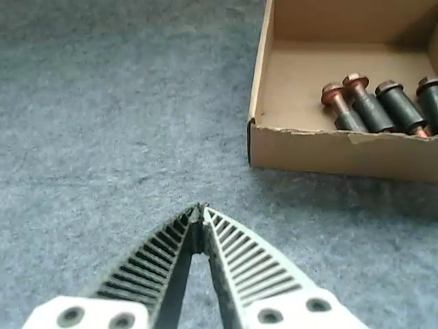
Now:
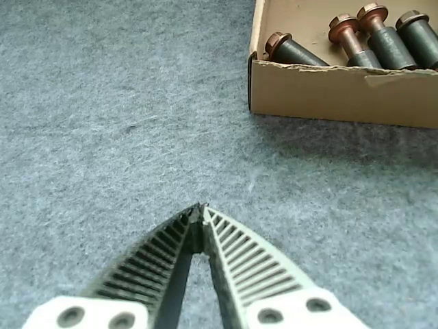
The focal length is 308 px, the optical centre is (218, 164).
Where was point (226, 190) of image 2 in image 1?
hidden
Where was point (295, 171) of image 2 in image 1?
[291, 220]
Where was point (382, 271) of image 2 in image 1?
[374, 314]
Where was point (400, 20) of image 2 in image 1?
[378, 88]
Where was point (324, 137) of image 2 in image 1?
[317, 188]
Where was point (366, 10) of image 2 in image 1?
[350, 79]
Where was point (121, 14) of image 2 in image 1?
[137, 80]
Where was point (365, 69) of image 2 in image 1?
[347, 132]
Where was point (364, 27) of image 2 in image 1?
[349, 92]
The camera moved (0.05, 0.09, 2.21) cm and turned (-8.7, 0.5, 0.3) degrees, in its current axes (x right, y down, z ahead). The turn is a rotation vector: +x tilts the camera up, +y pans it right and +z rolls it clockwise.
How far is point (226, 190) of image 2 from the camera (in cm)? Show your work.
Same point in image 1: hidden, so can't triangulate
Depth by eye: about 18.1 cm
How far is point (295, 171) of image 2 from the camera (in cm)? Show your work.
Same point in image 1: (291, 220)
Lens distortion: small
Corrected for the turn = (291, 220) rotated by (8.7, -0.5, -0.3) degrees = (287, 172)
Shift in x = 287 - 295 = -8 px, too small to triangulate
Depth by eye: about 18.1 cm
